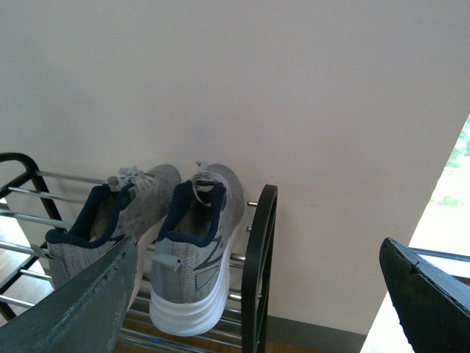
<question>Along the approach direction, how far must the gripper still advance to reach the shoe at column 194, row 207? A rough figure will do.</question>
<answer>9 inches</answer>
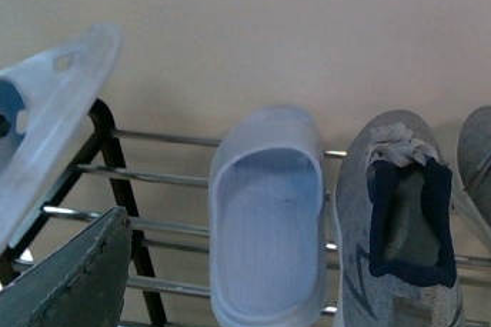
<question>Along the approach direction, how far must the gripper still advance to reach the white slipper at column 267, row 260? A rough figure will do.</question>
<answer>8 inches</answer>
